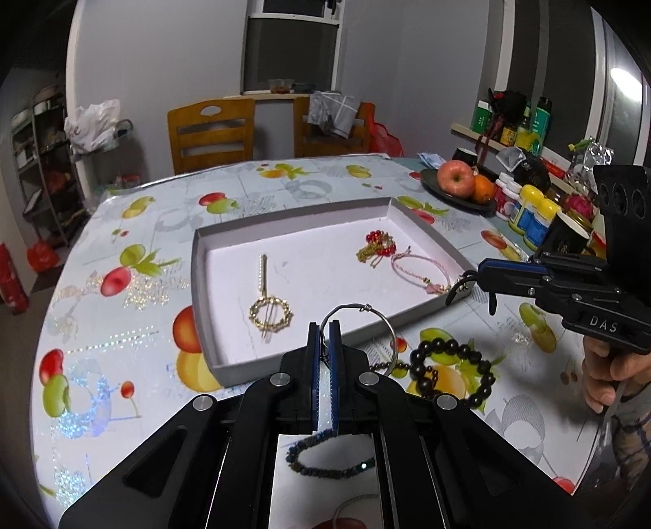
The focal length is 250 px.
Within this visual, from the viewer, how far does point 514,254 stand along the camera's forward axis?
37.3 centimetres

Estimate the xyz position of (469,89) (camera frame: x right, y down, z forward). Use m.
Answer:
(0.643, -0.804, 0.765)

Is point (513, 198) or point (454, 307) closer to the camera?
point (454, 307)

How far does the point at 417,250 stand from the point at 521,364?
21.1 centimetres

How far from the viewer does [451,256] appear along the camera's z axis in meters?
0.295

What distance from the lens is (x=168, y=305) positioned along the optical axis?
22.9cm

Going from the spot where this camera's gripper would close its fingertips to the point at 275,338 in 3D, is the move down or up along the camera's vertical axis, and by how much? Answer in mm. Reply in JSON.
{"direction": "down", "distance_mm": 28}

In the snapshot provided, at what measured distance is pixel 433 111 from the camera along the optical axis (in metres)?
1.009

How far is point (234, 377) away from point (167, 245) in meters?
0.235

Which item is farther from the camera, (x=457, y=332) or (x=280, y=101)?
(x=280, y=101)

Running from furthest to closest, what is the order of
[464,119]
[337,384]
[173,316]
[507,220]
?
[464,119]
[507,220]
[173,316]
[337,384]

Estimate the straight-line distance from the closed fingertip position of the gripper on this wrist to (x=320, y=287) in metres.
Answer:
0.140

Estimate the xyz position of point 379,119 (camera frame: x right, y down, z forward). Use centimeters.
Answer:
(32.8, -92.0, 132.2)

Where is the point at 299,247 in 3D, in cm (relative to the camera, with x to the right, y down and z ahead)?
(-3.4, -2.7, 31.9)

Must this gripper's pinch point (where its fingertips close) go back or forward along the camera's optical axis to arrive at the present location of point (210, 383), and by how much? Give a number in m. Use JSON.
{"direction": "forward", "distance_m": 0.046}

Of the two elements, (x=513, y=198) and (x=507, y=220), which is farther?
(x=507, y=220)

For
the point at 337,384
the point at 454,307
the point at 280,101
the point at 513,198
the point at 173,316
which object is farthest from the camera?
the point at 280,101

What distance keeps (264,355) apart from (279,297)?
0.069m

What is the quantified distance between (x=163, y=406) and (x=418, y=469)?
201mm

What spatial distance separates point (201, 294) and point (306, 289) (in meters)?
0.111

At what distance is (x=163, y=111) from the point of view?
0.835 metres

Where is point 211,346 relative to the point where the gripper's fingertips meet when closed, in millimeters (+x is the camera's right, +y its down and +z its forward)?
(-98, 32, 60)

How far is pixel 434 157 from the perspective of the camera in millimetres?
686

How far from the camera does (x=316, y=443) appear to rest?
0.151m

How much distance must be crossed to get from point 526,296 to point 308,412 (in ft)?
0.473

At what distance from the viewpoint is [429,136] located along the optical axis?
43.07 inches

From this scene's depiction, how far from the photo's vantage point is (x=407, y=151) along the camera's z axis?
1272 mm
